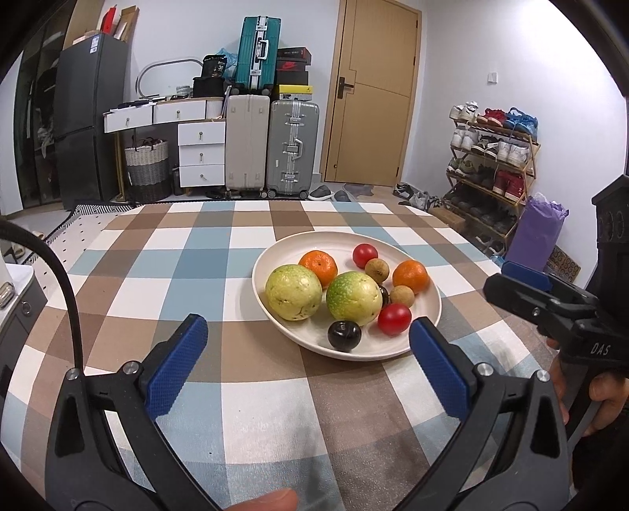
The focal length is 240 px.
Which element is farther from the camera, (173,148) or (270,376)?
(173,148)

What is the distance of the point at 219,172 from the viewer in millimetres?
1774

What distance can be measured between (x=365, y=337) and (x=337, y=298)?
0.054 m

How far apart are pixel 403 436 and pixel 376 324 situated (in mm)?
129

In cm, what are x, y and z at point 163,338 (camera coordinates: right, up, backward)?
(-14.5, -9.2, -20.0)

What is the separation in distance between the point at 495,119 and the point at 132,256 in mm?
2040

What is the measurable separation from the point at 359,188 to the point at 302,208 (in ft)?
7.229

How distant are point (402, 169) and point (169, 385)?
9.676ft

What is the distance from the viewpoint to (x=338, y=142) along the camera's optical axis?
2.319 meters

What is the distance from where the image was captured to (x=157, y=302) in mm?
240

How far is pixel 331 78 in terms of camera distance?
1.945m

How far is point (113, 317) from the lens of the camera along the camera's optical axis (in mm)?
203

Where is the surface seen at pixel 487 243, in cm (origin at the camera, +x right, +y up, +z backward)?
(133.8, 2.5, -144.0)

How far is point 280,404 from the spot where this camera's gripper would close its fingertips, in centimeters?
10.3

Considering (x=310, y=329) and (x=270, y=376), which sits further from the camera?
(x=310, y=329)

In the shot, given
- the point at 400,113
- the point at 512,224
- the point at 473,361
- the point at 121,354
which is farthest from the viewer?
the point at 400,113

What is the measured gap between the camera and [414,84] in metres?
2.062

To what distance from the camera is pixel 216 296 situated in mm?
267

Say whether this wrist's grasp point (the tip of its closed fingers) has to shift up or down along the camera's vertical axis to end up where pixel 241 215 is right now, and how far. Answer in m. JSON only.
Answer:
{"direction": "up", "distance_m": 0.098}

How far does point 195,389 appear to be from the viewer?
0.163 m

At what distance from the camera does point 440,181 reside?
6.951ft

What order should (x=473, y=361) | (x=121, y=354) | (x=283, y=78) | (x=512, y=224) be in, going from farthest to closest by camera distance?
(x=283, y=78)
(x=512, y=224)
(x=473, y=361)
(x=121, y=354)

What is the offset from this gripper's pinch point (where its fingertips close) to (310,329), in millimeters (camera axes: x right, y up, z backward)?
(3, -49, -108)

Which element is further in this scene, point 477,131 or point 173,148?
point 173,148

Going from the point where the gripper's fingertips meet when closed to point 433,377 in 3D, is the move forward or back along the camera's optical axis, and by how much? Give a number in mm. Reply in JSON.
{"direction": "back", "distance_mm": 54}

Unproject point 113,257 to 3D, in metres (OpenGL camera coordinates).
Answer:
(-0.307, -0.016, -0.291)

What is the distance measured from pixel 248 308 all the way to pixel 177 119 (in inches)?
72.54
